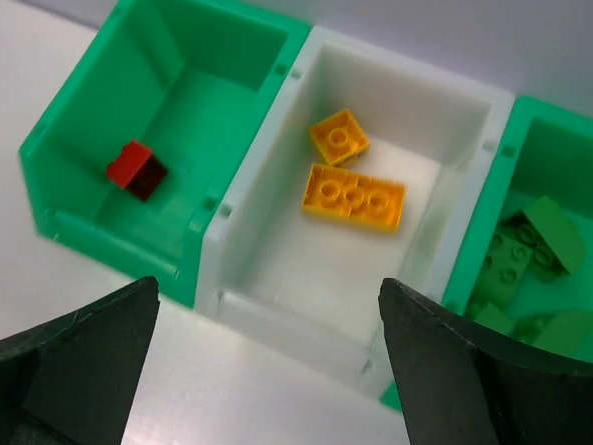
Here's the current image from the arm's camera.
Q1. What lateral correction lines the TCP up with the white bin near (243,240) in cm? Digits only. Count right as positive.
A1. -1.8

